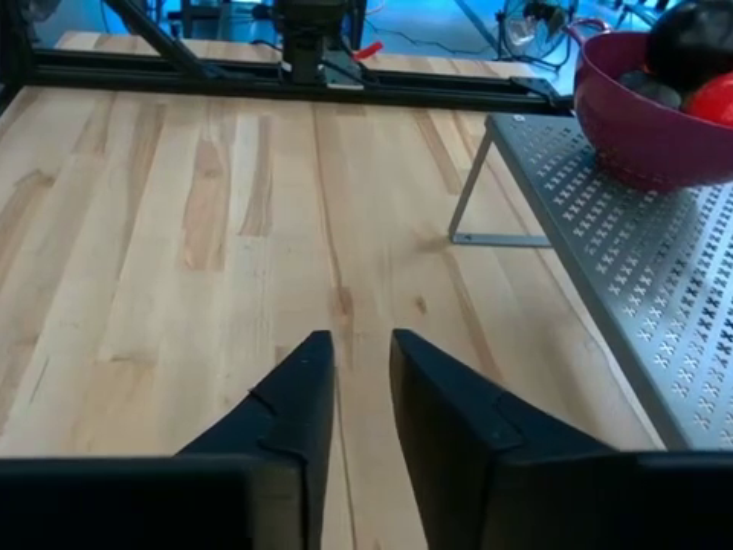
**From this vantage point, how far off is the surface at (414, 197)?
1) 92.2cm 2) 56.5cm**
2) 56.5cm

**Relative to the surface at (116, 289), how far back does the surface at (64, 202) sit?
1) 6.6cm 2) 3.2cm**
1) 6.6cm

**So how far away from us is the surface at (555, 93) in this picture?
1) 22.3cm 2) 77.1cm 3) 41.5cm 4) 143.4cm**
2) 77.1cm

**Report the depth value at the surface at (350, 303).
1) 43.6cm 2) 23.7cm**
1) 43.6cm

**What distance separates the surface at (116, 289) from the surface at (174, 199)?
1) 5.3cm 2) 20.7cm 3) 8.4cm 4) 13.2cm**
4) 13.2cm

